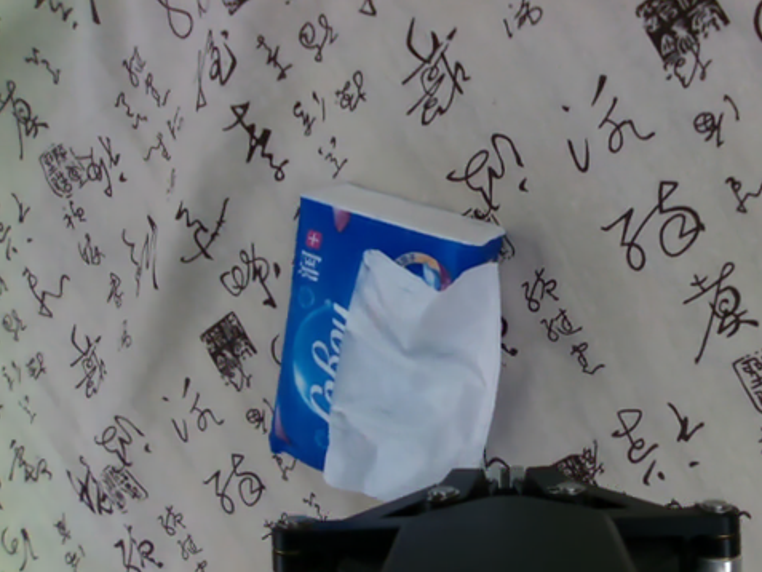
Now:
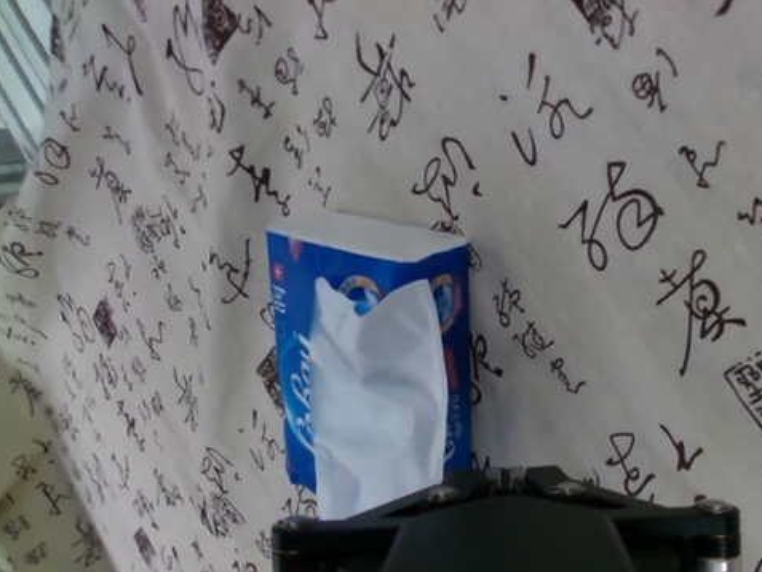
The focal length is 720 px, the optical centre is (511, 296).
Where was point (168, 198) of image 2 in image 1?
[109, 141]
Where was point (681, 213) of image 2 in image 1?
[720, 230]
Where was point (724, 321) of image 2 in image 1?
[740, 321]
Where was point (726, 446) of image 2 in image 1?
[723, 422]
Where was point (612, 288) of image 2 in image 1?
[645, 286]
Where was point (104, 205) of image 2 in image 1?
[5, 135]
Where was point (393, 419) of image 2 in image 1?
[437, 390]
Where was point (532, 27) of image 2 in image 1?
[606, 53]
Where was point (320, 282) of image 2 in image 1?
[372, 254]
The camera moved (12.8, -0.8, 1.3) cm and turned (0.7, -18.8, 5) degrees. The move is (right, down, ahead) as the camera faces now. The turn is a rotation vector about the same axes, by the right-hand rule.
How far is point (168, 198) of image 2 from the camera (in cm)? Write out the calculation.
Same point in image 1: (109, 141)
Lens distortion: small
Corrected for the turn = (109, 141) rotated by (-0.7, 18.8, -5) degrees = (370, 189)
Shift in x = 370 − 168 = 202 px
Pixels from centre = 370 − 511 = -141 px
Depth = (focal length × move right − pixels from centre × move ahead) ÷ shift = (720 × 12.8 − (-141) × 1.3) ÷ 202 = (9216 − (-183.3)) ÷ 202 = 9399.3 ÷ 202 = 46.5 cm
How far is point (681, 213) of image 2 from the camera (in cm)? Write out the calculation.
Same point in image 1: (720, 230)
Lens distortion: small
Corrected for the turn = (720, 230) rotated by (-0.7, 18.8, -5) degrees = (1006, 196)
Shift in x = 1006 − 681 = 325 px
Pixels from centre = 1006 − 511 = 495 px
Depth = (focal length × move right − pixels from centre × move ahead) ÷ shift = (720 × 12.8 − 495 × 1.3) ÷ 325 = (9216 − 643.5) ÷ 325 = 8572.5 ÷ 325 = 26.4 cm
